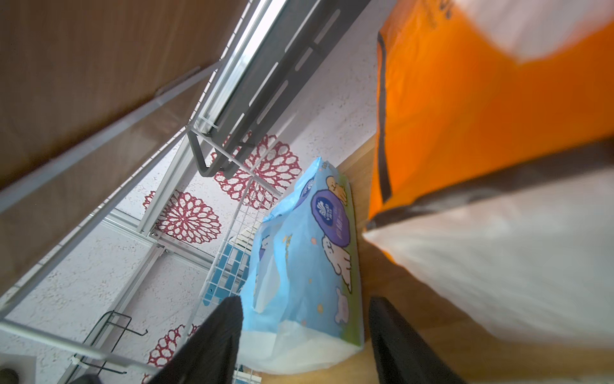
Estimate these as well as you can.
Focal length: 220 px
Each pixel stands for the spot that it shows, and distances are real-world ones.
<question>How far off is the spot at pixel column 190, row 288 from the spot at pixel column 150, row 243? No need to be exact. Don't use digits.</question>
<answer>seventeen centimetres</answer>
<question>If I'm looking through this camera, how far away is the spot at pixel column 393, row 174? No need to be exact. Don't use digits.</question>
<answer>seven centimetres</answer>
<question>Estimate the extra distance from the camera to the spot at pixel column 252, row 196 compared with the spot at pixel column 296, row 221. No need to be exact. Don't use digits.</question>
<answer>thirty-nine centimetres</answer>
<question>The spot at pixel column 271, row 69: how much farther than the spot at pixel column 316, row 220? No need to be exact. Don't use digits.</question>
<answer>seventeen centimetres</answer>
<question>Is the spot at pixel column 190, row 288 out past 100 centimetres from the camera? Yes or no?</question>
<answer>no</answer>
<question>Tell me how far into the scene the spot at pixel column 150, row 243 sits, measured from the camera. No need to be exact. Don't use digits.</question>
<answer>sixty-two centimetres</answer>
